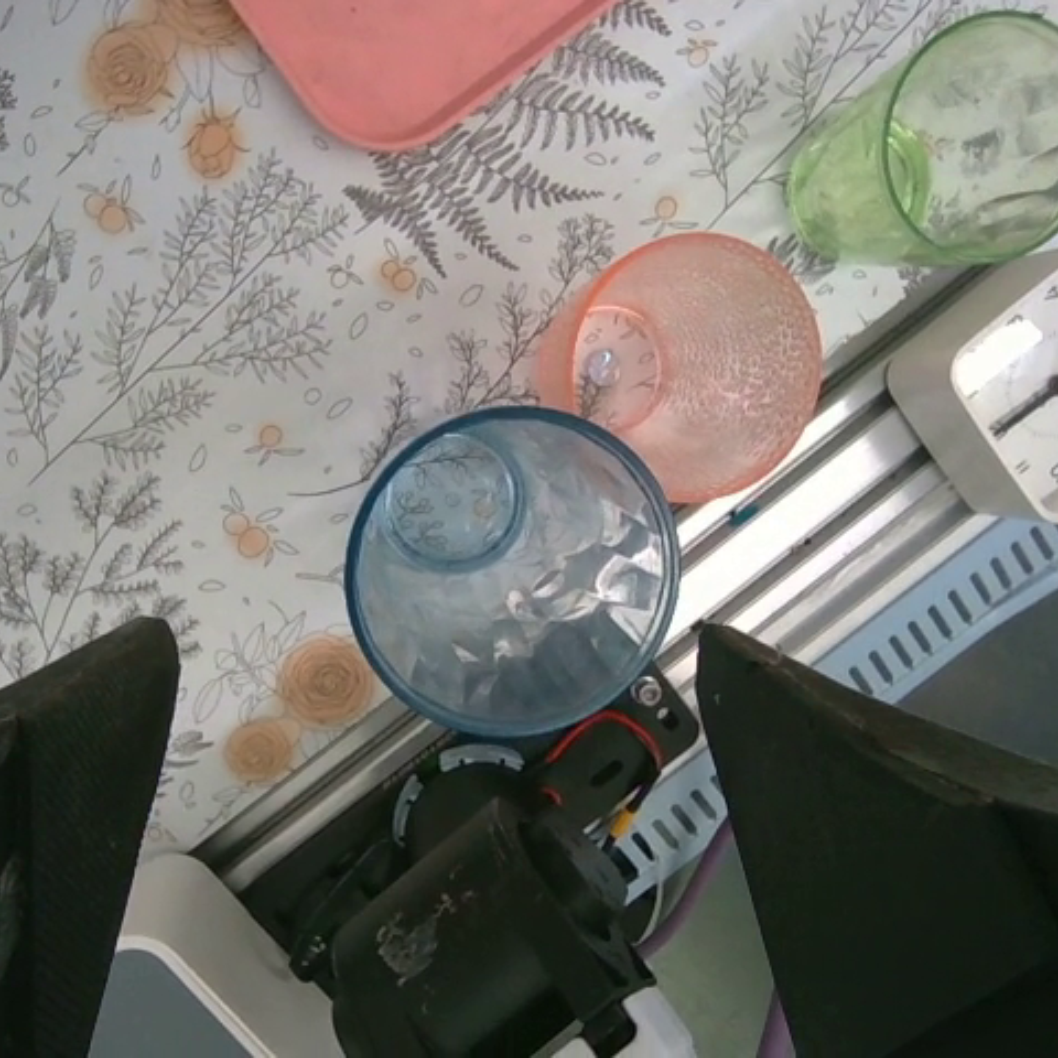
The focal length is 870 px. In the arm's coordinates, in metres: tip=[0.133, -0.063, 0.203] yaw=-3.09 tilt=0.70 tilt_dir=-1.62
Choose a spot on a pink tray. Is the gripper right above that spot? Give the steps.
Pink tray: at (386, 71)
Spot straight below the gripper: (411, 558)
Offset right in the image ≈ -0.002 m
Offset up in the image ≈ 0.156 m
Image right, in the arm's axes = (cos(yaw), sin(yaw)) = (cos(-3.09), sin(-3.09)) = (-0.999, -0.052)
Image up, in the arm's axes = (-sin(yaw), cos(yaw)) = (0.052, -0.999)
Move = offset right × image right + offset up × image up = -0.002 × (-0.999, -0.052) + 0.156 × (0.052, -0.999) = (0.010, -0.156) m
New position = tip + move = (0.133, -0.063) + (0.010, -0.156) = (0.143, -0.219) m
Distance to move = √(0.010² + (-0.156)²) = 0.156 m
Lined up (within 0.02 m)? 0.156 ≥ 0.02, so no
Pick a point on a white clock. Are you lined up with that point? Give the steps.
White clock: at (1015, 384)
Spot straight below the gripper: (411, 558)
Offset right in the image ≈ 0.240 m
Offset up in the image ≈ 0.044 m
Image right, in the arm's axes = (cos(yaw), sin(yaw)) = (cos(-3.09), sin(-3.09)) = (-0.999, -0.052)
Image up, in the arm's axes = (-sin(yaw), cos(yaw)) = (0.052, -0.999)
Move = offset right × image right + offset up × image up = 0.240 × (-0.999, -0.052) + 0.044 × (0.052, -0.999) = (-0.237, -0.056) m
New position = tip + move = (0.133, -0.063) + (-0.237, -0.056) = (-0.104, -0.119) m
Distance to move = √((-0.237)² + (-0.056)²) = 0.244 m
Lined up (within 0.02 m)? 0.244 ≥ 0.02, so no
